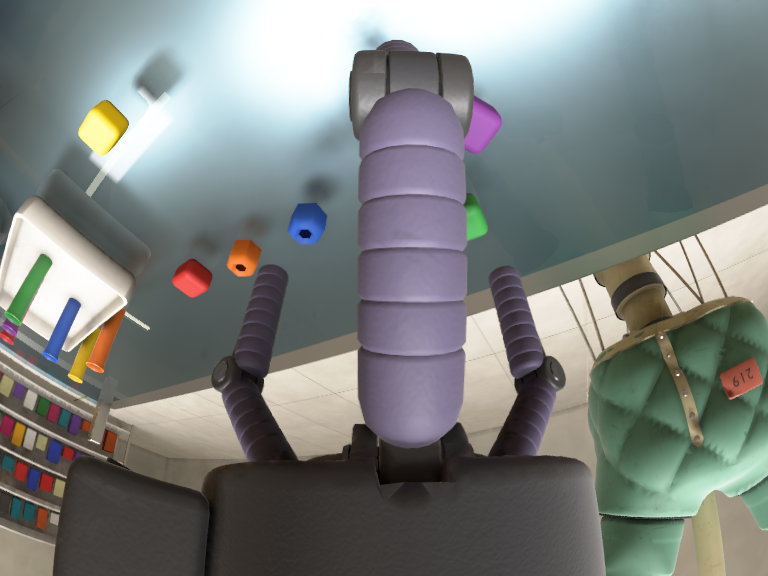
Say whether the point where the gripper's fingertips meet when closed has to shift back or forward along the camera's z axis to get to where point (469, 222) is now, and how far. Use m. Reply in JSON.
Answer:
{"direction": "forward", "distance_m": 0.059}

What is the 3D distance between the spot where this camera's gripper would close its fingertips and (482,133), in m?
0.06

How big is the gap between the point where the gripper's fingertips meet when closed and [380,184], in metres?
0.09

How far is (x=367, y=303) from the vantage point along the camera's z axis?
4.2cm

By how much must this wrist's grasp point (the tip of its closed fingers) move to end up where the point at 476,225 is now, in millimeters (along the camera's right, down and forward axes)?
(48, -9, 61)

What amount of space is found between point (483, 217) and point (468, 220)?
0.01m

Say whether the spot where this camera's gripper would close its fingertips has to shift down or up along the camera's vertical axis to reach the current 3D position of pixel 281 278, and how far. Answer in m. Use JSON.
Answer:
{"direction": "down", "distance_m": 0.021}

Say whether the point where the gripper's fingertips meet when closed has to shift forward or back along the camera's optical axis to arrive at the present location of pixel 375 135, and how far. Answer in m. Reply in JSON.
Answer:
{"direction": "back", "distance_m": 0.089}

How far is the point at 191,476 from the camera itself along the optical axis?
519.0 cm

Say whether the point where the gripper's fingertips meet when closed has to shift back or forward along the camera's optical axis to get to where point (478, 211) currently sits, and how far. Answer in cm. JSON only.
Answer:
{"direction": "forward", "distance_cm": 5.5}

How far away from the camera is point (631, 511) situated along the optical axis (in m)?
0.33

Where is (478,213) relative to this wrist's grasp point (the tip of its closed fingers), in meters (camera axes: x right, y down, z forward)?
(0.048, -0.015, 0.056)

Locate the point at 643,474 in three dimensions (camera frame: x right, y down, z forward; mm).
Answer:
(336, 242, 330)

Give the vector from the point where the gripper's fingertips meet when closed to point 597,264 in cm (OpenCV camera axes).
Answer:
(18.4, 0.5, 14.4)

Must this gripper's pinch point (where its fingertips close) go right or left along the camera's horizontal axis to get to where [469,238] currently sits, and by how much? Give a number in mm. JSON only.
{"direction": "right", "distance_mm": 46}

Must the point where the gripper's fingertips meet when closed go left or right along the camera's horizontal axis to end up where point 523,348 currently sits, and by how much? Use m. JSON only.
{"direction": "right", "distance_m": 0.048}

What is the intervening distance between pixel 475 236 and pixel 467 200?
22 mm

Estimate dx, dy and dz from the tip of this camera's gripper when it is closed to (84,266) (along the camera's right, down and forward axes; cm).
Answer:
(-22.4, 0.9, 6.9)

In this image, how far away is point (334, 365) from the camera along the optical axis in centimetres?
218.8
